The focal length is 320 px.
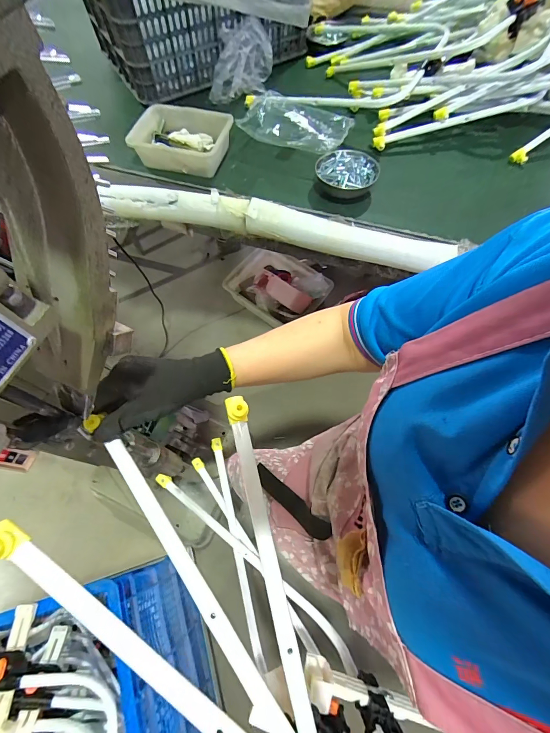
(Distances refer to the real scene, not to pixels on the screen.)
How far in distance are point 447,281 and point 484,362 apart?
9.4cm

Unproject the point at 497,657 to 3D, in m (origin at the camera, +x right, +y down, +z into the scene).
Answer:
(0.109, 0.142, 0.154)

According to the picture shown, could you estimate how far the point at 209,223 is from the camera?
2.672 ft

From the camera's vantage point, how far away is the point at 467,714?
6.50 inches

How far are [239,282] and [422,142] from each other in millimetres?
1083

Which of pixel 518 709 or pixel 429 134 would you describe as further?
pixel 429 134

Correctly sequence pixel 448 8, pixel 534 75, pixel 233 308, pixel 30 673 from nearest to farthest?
pixel 30 673 → pixel 534 75 → pixel 448 8 → pixel 233 308

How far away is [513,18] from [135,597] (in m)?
1.636

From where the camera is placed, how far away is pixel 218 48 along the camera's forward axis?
0.981 meters

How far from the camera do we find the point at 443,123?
2.753 feet

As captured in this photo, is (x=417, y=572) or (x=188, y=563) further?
(x=188, y=563)

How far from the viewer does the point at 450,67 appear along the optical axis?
827 millimetres

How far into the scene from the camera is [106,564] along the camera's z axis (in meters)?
1.236

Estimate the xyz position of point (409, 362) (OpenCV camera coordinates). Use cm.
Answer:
(10.1, -0.3, 24.1)

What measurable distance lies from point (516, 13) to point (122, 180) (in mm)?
1052

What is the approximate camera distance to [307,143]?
83.9cm

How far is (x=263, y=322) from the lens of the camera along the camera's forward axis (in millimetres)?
1717

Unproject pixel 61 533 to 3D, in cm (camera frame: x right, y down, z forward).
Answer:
(-84.4, 66.1, 125.8)

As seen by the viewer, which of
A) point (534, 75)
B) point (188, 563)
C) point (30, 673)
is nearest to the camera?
point (188, 563)

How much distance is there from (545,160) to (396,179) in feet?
1.280

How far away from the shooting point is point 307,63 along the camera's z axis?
3.556 feet

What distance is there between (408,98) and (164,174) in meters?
0.671
